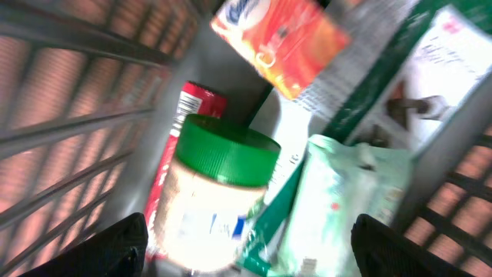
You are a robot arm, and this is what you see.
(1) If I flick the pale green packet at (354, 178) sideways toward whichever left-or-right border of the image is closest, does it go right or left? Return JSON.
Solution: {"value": "right"}
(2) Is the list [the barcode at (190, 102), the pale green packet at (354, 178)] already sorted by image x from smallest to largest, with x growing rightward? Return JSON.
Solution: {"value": "yes"}
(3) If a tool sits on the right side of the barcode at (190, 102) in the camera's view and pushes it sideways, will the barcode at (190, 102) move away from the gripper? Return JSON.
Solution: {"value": "yes"}
